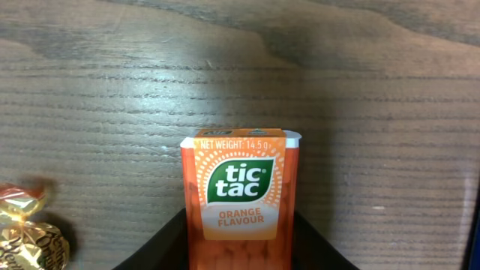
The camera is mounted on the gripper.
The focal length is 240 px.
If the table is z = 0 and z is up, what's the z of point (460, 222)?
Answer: Its height is 0.000 meters.
